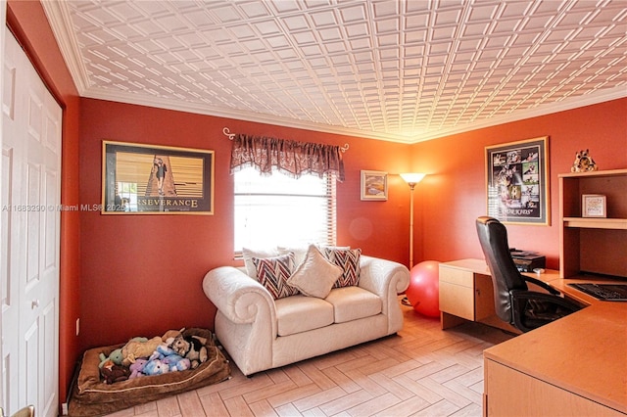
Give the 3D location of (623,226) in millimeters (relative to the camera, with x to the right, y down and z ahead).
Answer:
(2287, 134, 2311)

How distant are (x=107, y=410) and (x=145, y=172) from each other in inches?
73.4

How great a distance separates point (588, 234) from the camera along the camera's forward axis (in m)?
2.80

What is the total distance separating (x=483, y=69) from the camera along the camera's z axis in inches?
91.2

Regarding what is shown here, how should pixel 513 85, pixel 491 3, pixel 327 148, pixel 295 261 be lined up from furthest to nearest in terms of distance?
pixel 327 148 > pixel 295 261 > pixel 513 85 > pixel 491 3

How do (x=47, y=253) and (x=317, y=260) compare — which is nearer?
(x=47, y=253)

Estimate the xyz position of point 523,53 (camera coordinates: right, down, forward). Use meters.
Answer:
(1.39, -1.03, 2.07)

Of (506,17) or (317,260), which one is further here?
(317,260)

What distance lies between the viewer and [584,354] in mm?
1174

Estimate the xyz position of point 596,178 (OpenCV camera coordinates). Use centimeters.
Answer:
(248, -26, 274)

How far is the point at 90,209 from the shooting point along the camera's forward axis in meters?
2.69

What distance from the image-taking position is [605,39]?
1886 millimetres

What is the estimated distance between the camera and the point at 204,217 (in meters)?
3.16

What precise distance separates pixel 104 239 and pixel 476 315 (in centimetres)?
352

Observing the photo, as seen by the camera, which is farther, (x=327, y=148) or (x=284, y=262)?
(x=327, y=148)

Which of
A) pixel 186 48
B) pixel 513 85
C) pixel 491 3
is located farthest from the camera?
pixel 513 85

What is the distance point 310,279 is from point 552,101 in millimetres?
2874

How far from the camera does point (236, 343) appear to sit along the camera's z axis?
258 centimetres

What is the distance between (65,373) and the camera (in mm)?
2086

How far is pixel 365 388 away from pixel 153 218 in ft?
7.65

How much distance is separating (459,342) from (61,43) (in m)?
3.87

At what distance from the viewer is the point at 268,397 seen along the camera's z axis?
7.23 feet

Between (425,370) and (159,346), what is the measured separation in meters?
2.19
